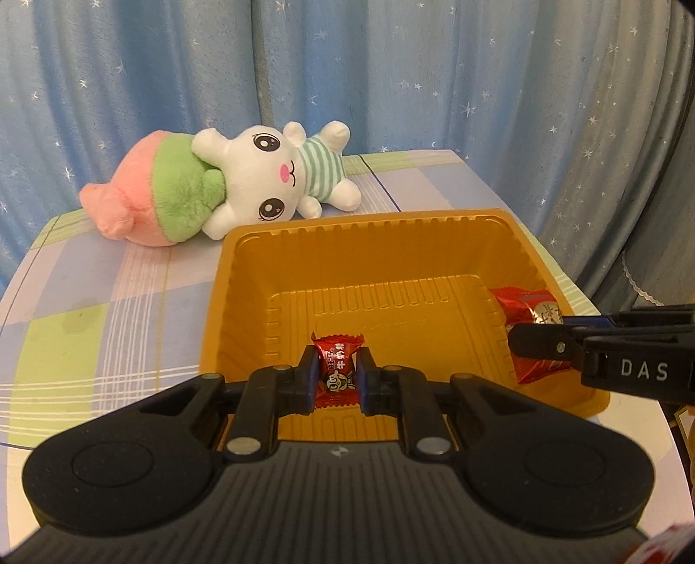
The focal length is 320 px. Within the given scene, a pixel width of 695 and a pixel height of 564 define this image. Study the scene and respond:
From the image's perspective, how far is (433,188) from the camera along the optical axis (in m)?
0.446

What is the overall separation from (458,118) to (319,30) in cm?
35.6

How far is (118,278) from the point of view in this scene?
1.092 ft

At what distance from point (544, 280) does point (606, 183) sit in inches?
37.47

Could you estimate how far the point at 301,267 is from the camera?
0.300m

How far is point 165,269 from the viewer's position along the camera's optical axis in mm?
342

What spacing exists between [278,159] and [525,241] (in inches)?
10.39

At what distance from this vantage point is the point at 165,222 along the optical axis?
0.998 ft

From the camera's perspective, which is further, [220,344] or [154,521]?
[220,344]

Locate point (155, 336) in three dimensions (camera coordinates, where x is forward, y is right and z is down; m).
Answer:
(0.280, -0.182, 0.060)

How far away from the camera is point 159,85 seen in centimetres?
45.2

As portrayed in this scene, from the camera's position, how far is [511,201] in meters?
0.756

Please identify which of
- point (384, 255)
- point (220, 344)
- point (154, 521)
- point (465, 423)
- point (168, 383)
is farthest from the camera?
point (384, 255)

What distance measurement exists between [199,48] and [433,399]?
0.491 metres

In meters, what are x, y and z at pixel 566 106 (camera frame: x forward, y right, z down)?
(0.508, 0.495, -0.368)

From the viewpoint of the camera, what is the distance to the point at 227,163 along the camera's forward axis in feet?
1.057

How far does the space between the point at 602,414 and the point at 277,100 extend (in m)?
0.608

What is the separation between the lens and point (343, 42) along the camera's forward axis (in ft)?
1.523

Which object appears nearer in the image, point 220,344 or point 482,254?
point 220,344

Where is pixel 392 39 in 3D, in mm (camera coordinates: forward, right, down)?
(432, 87, -393)

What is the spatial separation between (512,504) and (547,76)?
0.783 metres

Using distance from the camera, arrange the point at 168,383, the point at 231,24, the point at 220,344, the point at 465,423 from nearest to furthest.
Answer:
1. the point at 465,423
2. the point at 220,344
3. the point at 168,383
4. the point at 231,24

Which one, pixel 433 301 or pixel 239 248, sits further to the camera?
pixel 433 301
